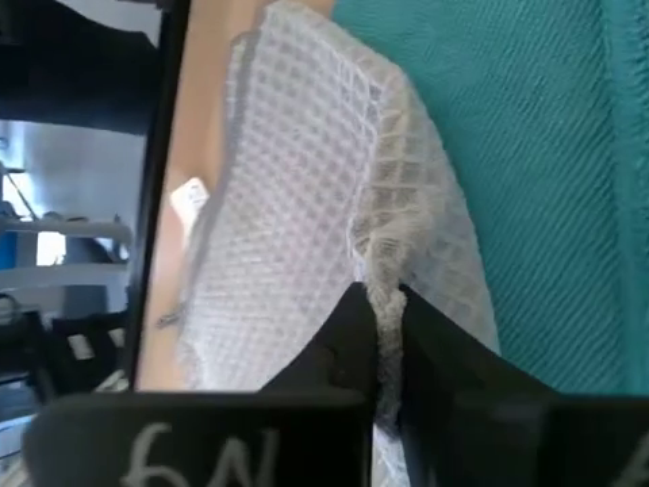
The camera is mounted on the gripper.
### Please tell me the depth of pixel 603,378 as seen from the camera. In mm, please. Answer in JSON.
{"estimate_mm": 106}

### As seen in the photo, which lies farther from the camera: pixel 545,363 or pixel 346,348? Answer in JSON.
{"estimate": "pixel 545,363"}

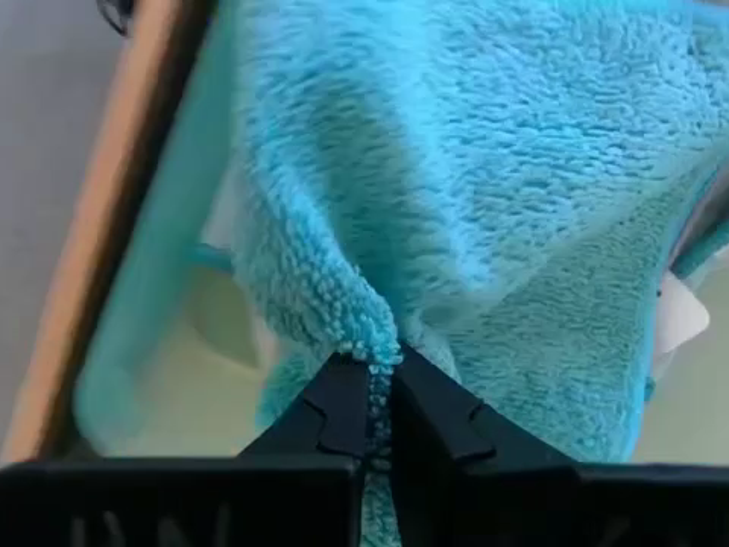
### Please tell me the depth of pixel 675,442 as seen from the camera. In mm, please. Answer in JSON.
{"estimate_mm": 214}

### As seen in the photo, which lies farther from the camera: pixel 603,382 or pixel 272,435? Answer in JSON.
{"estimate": "pixel 603,382"}

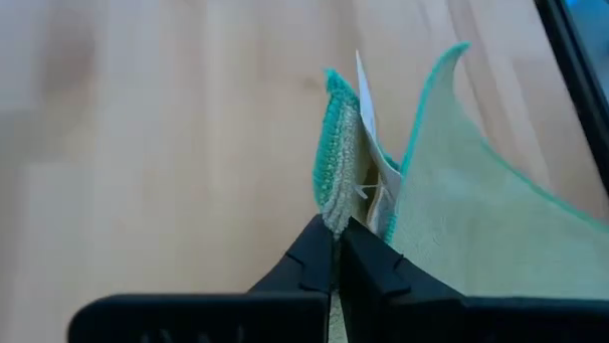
### Please tell me the depth of pixel 149,275 as seen from the camera. In mm, please. Answer in JSON.
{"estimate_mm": 235}

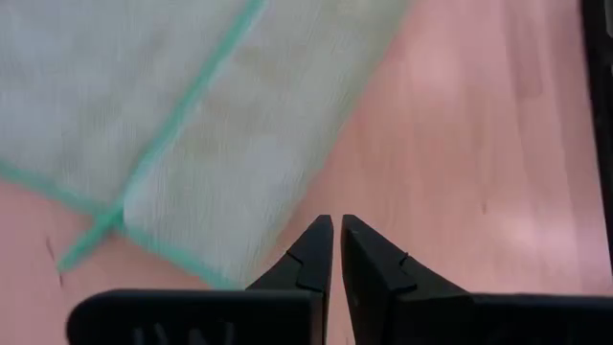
### Please tell me the depth of pixel 395,199 as seen from the camera. In mm, please. Answer in JSON.
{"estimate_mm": 196}

